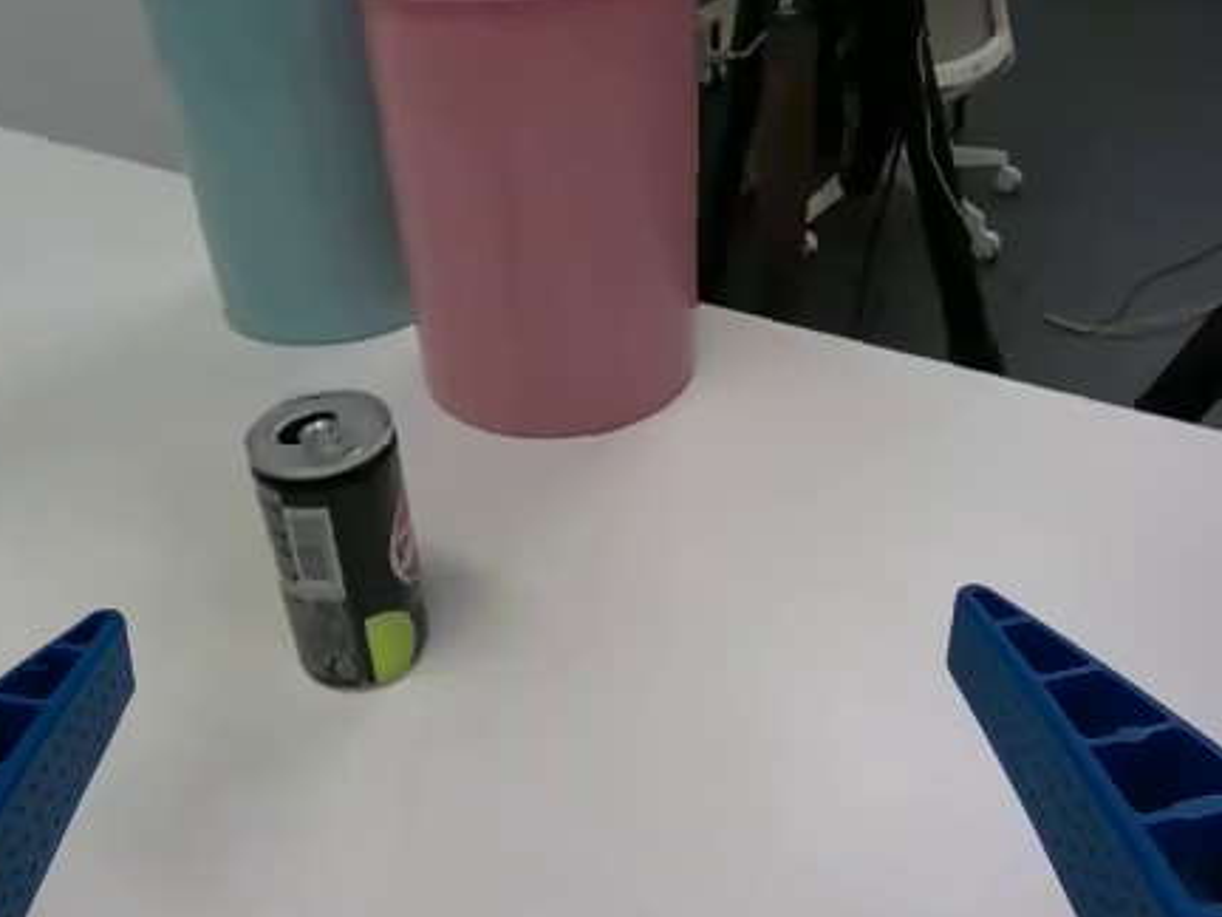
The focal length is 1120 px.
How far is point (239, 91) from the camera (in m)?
0.578
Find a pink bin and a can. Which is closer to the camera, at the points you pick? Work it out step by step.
Pink bin: at (544, 174), depth ~ 48.5 cm
Can: at (338, 541), depth ~ 38.5 cm
Comparison: 38.5 < 48.5
Closer: can
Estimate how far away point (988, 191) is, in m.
2.757
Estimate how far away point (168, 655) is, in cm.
44.4
